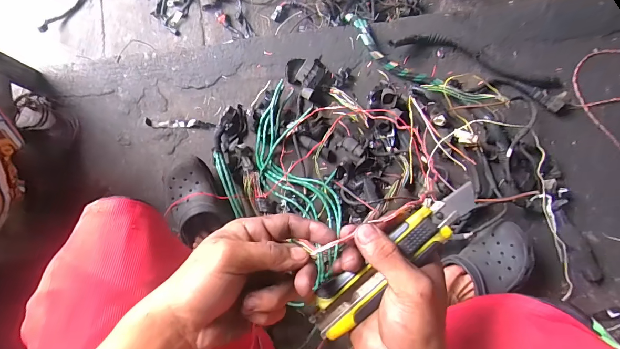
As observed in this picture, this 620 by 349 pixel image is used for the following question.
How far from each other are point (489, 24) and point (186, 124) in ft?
2.462

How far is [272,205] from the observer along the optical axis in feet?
2.507

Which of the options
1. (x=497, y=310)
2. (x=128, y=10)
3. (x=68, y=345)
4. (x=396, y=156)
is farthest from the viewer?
(x=128, y=10)

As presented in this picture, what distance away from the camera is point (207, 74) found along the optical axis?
0.814 metres

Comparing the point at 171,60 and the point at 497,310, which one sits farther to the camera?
the point at 171,60

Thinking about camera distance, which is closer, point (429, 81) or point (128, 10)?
point (429, 81)

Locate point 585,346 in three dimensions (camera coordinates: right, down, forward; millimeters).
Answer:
(214, 133, 259)

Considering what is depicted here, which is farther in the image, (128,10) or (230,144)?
(128,10)

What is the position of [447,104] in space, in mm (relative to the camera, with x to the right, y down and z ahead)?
(327, -166, 789)

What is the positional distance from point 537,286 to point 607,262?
0.508ft

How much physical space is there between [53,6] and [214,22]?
700 millimetres

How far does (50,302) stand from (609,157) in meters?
0.999

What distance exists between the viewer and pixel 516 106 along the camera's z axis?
30.76 inches

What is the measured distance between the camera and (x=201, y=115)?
0.804 meters

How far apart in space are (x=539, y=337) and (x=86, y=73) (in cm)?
99.9

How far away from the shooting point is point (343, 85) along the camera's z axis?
0.806 m

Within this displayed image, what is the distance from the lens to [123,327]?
8.89 inches

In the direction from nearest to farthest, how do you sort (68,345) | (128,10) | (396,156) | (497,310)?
(68,345) → (497,310) → (396,156) → (128,10)

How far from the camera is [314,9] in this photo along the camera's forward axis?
1155 mm

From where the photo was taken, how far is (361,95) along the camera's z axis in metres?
0.816

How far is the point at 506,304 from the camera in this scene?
0.959ft

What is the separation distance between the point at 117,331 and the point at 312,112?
607 mm

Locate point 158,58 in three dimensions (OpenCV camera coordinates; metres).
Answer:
(-0.373, -0.287, 0.822)
